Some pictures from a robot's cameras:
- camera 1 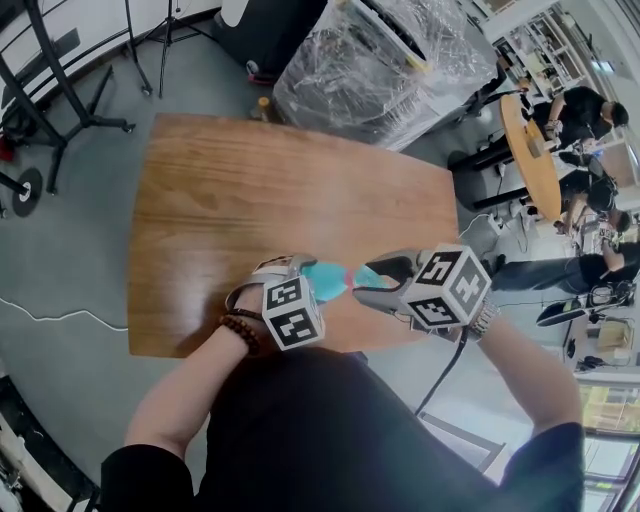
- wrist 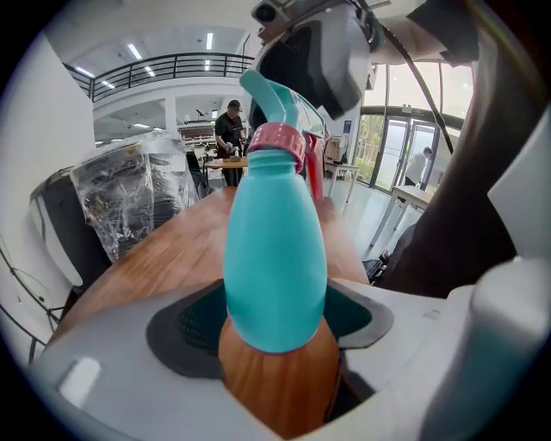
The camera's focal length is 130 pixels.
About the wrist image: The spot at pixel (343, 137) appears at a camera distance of 380 centimetres.
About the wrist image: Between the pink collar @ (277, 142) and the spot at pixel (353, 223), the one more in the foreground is the pink collar @ (277, 142).
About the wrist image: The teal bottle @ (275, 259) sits 6 centimetres from the camera.
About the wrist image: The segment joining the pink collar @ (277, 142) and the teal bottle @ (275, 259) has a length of 5 centimetres.
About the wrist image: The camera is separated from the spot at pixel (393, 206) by 108 centimetres.
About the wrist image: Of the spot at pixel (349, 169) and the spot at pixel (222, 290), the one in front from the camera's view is the spot at pixel (222, 290).
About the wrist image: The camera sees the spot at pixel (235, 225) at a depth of 6 centimetres.
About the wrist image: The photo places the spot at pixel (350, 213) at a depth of 214 centimetres.
